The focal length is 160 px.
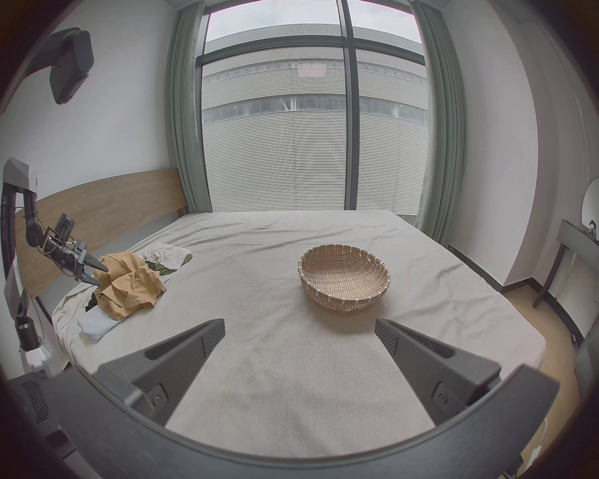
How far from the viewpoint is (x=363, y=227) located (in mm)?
972

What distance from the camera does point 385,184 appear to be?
1.30m

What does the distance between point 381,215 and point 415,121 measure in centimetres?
94.2

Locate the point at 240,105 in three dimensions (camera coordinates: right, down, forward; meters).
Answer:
(-0.534, -1.229, 1.167)

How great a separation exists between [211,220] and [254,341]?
3.784ft

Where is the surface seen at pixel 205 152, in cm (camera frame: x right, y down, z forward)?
(-92.0, -86.1, 133.6)

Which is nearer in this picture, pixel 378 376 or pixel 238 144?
pixel 378 376

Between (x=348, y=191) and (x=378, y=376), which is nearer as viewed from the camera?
(x=378, y=376)

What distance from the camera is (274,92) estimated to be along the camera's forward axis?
111.4 cm

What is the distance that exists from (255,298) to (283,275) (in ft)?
0.45

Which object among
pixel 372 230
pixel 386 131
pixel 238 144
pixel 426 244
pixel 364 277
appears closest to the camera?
pixel 364 277

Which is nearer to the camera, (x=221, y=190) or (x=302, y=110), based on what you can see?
(x=302, y=110)

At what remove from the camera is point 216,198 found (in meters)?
1.51

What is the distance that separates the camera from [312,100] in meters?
1.14

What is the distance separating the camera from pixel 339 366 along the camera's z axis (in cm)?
26.7

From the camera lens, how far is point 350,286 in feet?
1.61

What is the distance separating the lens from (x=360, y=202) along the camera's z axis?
139.0 centimetres

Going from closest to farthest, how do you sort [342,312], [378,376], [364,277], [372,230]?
[378,376]
[342,312]
[364,277]
[372,230]

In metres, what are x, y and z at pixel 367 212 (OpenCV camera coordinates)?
(0.585, -0.243, 1.322)

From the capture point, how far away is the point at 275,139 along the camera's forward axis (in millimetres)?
1293

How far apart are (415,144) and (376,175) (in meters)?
0.49

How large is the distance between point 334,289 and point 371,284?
11.6 centimetres

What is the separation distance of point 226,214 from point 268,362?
1.33 m
